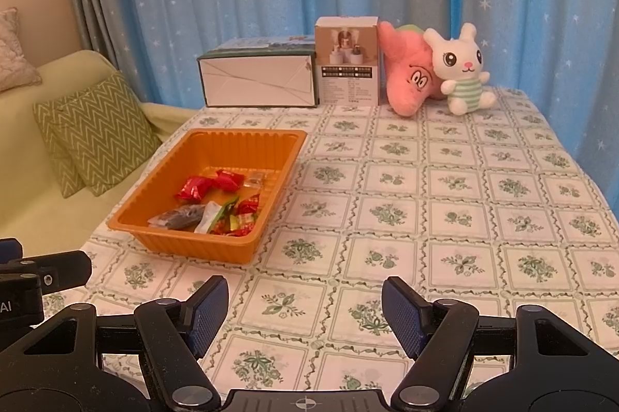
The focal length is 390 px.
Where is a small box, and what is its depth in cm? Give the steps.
Location: (347, 56)
Edge pixels: (316, 61), (379, 61)
Apparent size = 379 - 316 = 63 px
True size ~ 13.5 cm
Depth = focal length * true size / apparent size = 390 * 13.5 / 63 = 83.6 cm
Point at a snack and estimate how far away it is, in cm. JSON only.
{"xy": [195, 187], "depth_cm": 57.9}
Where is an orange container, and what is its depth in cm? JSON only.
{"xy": [203, 152], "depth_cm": 66.5}
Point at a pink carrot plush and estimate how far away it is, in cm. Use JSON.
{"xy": [414, 82], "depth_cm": 77.1}
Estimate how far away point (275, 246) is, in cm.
50.2
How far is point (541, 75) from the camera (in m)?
0.872
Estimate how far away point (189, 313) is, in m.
0.093
